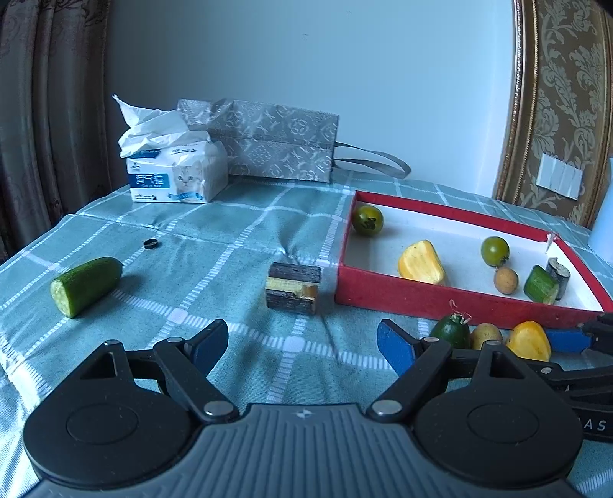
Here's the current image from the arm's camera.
After a 90-degree counterclockwise rotation of the image, is the tissue pack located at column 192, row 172 positioned above or below the yellowish fruit located at column 528, row 341?
Answer: below
If the green tomato located at column 367, row 220 and the yellowish fruit located at column 528, row 341 were slid sideways until both sat on one line of sight from the camera, which would block the view of the other, the green tomato located at column 367, row 220 or the yellowish fruit located at column 528, row 341?
Answer: the yellowish fruit
Pushing the tissue pack from its left side in the image, would it travel toward the middle or the edge of the photo?
Answer: the middle
If each object's y is its pixel distance from the top edge of the image, which is farther from zero, the yellowish fruit located at column 528, row 341 or the tissue pack?
Answer: the yellowish fruit
If the image is read out row by row starting from the top, is the green tomato located at column 367, row 220 reached before the yellowish fruit located at column 528, row 341?
Answer: yes
